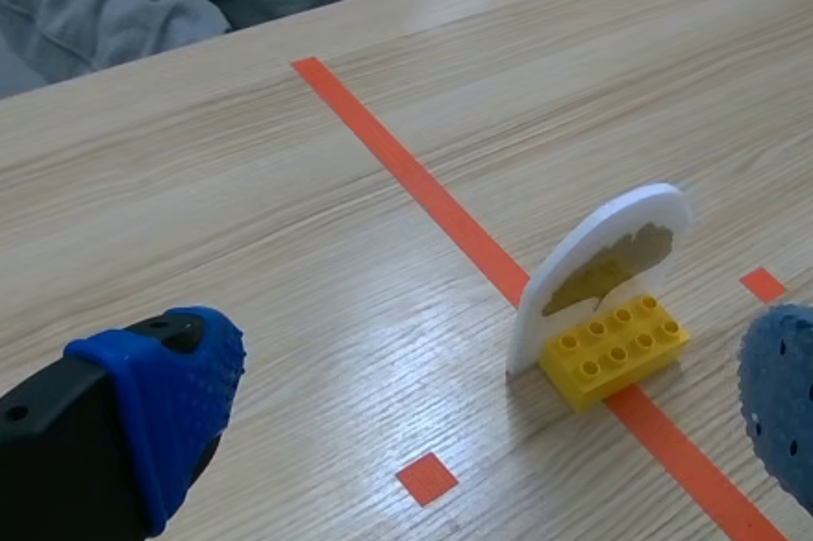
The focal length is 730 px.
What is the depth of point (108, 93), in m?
0.497
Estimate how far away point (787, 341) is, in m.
0.102
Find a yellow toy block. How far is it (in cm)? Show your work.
Pixel: (623, 345)
Edge pixels: (552, 380), (673, 320)
Span in pixels = sqrt((673 - 552)^2 + (380 - 320)^2) = 135 px
True span ≈ 6.6 cm
Distance = focal length * true span / span in pixels = 730 * 6.6 / 135 = 35.7 cm
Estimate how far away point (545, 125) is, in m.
0.482
